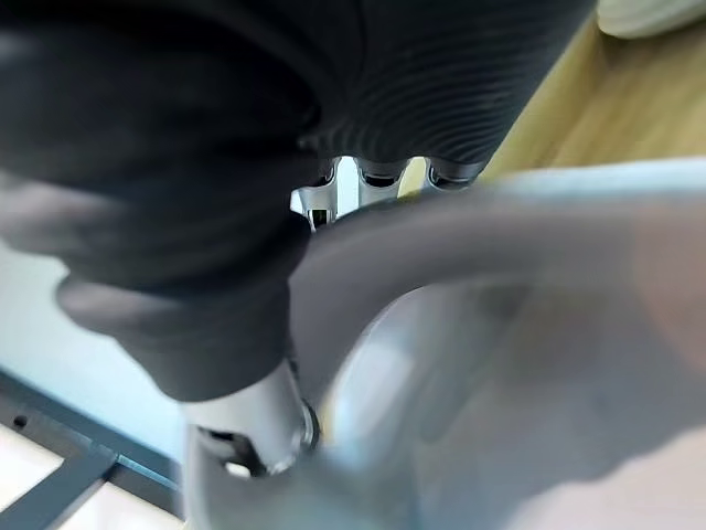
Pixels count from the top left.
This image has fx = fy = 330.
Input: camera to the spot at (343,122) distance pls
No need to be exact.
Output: 6cm.
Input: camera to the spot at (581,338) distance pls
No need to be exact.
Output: 15cm.
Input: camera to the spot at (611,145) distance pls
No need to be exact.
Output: 16cm.
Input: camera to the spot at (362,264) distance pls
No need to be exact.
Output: 13cm.
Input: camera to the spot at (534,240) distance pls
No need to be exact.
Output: 13cm.
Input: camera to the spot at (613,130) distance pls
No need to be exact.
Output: 16cm.
